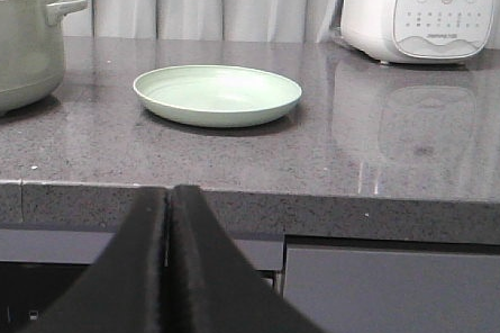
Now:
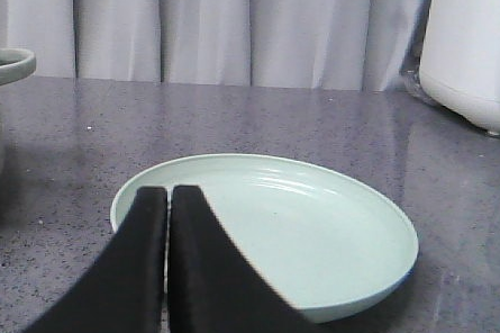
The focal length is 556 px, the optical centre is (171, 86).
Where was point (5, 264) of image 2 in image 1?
[74, 113]
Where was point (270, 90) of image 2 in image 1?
[237, 43]
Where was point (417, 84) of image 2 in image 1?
[340, 36]
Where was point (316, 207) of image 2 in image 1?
[253, 90]
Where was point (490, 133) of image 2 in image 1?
[382, 62]
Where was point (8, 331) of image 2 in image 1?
[84, 132]
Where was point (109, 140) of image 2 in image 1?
[123, 67]
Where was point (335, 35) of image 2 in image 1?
[283, 2]
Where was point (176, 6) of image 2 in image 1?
out of view
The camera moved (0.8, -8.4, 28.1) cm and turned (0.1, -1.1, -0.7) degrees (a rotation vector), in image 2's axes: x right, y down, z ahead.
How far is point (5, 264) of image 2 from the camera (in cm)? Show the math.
Same point in image 1: (74, 113)
Lens distortion: small
Corrected for the turn = (74, 113) rotated by (-0.1, 1.1, 0.7) degrees = (85, 113)
Disparity in y = 113 − 264 = -151 px
Pixels from centre = 113 − 86 = 27 px
Depth = (focal length × move down − pixels from centre × move ahead) / disparity = (556 × (-8.4) − 27 × 28.1) / (-151) = (-4670.4 − 758.7) / (-151) = -5429.1 / (-151) = 36.0 cm
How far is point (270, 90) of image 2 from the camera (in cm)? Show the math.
Same point in image 1: (237, 43)
Lens distortion: small
Corrected for the turn = (237, 43) rotated by (-0.1, 1.1, 0.7) degrees = (248, 45)
Disparity in y = 45 − 90 = -45 px
Pixels from centre = 45 − 86 = -41 px
Depth = (focal length × move down − pixels from centre × move ahead) / disparity = (556 × (-8.4) − (-41) × 28.1) / (-45) = (-4670.4 − (-1152.1)) / (-45) = -3518.3 / (-45) = 78.2 cm
